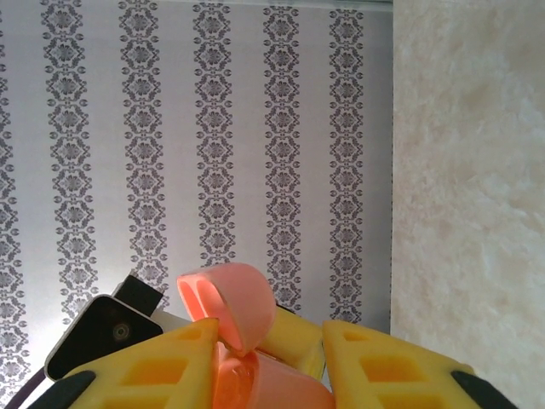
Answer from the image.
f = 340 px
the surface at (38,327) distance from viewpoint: 649 mm.
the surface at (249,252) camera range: 689 mm.
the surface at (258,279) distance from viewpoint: 96 mm.
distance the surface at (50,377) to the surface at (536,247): 411 mm.
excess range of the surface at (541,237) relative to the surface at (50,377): 180 mm.
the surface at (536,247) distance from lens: 333 mm.
